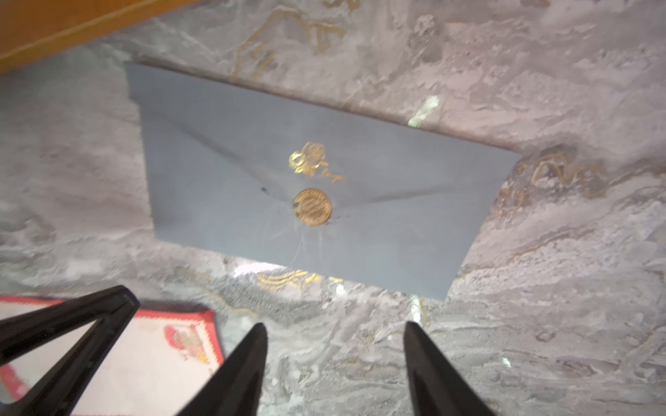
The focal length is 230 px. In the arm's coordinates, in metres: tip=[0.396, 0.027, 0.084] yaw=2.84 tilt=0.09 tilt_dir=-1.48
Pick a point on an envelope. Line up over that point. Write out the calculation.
Envelope: at (252, 144)
Going straight down, the gripper lands at: (338, 240)
Offset right in the picture ≈ -0.053 m
Offset up in the picture ≈ 0.061 m
Picture right, in the arm's axes = (cos(yaw), sin(yaw)) = (cos(2.84), sin(2.84)) = (-0.955, 0.297)
Picture up, in the arm's axes = (-sin(yaw), cos(yaw)) = (-0.297, -0.955)
Move = offset right × picture right + offset up × picture up = -0.053 × (-0.955, 0.297) + 0.061 × (-0.297, -0.955) = (0.032, -0.074) m
New position = tip + move = (0.396, 0.027) + (0.032, -0.074) = (0.428, -0.047) m
Length of the move = √(0.032² + (-0.074)²) = 0.081 m
Already lined up (within 0.02 m)? 0.081 ≥ 0.02, so no
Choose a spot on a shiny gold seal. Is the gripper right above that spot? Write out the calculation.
Shiny gold seal: at (312, 208)
Going straight down, the gripper lands at: (338, 240)
Offset right in the picture ≈ -0.018 m
Offset up in the picture ≈ 0.023 m
Picture right, in the arm's axes = (cos(yaw), sin(yaw)) = (cos(2.84), sin(2.84)) = (-0.955, 0.297)
Picture up, in the arm's axes = (-sin(yaw), cos(yaw)) = (-0.297, -0.955)
Move = offset right × picture right + offset up × picture up = -0.018 × (-0.955, 0.297) + 0.023 × (-0.297, -0.955) = (0.010, -0.027) m
New position = tip + move = (0.396, 0.027) + (0.010, -0.027) = (0.406, 0.000) m
Length of the move = √(0.010² + (-0.027)²) = 0.029 m
Lined up (within 0.02 m)? 0.029 ≥ 0.02, so no
